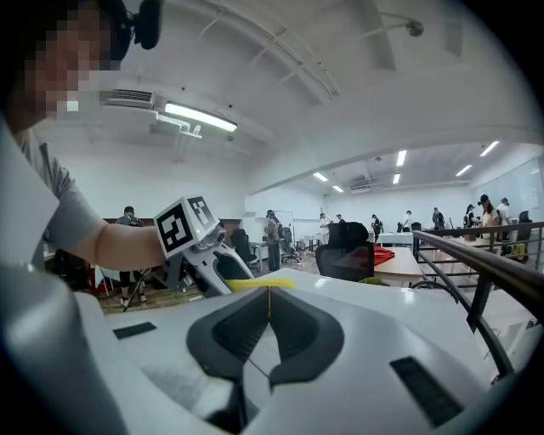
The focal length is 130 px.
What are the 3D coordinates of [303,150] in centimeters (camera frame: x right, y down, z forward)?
(57.8, -131.8, 219.6)

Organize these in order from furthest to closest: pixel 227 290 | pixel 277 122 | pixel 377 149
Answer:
pixel 277 122
pixel 377 149
pixel 227 290

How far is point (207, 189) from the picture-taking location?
9.552ft

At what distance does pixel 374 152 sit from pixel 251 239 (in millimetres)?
3416

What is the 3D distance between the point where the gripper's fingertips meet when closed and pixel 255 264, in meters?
3.654

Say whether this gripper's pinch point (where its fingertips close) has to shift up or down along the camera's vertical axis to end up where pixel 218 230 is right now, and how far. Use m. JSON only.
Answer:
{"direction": "up", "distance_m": 0.036}

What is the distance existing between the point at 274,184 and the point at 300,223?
256.4 cm

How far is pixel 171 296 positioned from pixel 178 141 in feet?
8.882

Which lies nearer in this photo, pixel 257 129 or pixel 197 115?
pixel 197 115

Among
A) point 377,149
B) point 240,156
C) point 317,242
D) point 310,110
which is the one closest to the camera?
point 377,149

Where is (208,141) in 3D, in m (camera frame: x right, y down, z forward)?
(-1.437, -1.803, 2.459)

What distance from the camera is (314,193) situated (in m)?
5.702

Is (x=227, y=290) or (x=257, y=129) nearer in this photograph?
(x=227, y=290)

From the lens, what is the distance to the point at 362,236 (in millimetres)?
815

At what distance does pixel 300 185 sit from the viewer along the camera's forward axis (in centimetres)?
514.3

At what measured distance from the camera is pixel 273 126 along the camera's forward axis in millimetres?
2426

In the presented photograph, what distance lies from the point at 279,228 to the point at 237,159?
7.453 feet

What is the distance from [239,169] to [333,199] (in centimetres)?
405.0

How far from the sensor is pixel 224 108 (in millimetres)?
1784

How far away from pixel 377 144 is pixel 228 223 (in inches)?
138.71

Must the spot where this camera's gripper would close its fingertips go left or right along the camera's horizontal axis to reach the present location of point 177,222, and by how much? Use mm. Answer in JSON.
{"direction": "left", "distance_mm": 123}

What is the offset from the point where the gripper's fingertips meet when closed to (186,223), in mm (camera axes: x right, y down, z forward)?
(-107, -49, 46)

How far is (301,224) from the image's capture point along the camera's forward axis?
5.016 metres

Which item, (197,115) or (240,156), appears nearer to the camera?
(197,115)

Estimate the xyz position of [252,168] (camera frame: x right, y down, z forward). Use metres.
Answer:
(-0.547, -1.420, 3.309)

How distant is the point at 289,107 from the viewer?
1.953 metres

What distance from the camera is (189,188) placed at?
8.566ft
